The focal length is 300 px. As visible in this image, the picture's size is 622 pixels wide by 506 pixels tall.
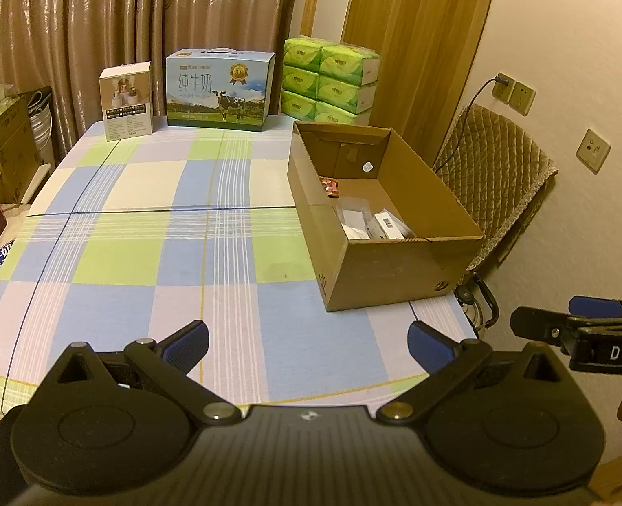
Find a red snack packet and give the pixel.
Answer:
(330, 185)

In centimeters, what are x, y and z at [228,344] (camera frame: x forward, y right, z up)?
(36.0, -10.3, -11.4)

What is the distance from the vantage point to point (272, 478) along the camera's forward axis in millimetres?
42

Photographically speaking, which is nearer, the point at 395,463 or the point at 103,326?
the point at 395,463

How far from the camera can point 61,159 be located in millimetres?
1359

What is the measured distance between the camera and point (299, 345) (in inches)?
14.82

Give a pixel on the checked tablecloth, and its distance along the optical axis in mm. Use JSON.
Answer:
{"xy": [154, 235], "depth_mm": 469}

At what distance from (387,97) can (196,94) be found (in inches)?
24.09

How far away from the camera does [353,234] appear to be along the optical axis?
16.24 inches

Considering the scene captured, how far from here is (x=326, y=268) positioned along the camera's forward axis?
404mm

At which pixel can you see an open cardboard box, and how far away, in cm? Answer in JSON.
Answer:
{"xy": [398, 272], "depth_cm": 38.5}

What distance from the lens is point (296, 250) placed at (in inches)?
19.62

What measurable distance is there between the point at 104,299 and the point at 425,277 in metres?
0.463

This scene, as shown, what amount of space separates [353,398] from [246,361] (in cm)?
13.7

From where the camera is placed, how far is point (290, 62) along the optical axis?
0.762m

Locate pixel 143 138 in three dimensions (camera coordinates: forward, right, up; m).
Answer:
(0.683, -0.446, 0.303)

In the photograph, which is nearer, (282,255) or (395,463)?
(395,463)

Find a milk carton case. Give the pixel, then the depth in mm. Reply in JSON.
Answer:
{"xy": [219, 94], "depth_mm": 696}

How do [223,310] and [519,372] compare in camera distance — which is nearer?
[519,372]

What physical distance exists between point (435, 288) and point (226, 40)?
158.1cm

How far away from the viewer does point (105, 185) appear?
0.536m

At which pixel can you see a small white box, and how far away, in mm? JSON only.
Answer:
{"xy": [126, 100], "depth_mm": 603}
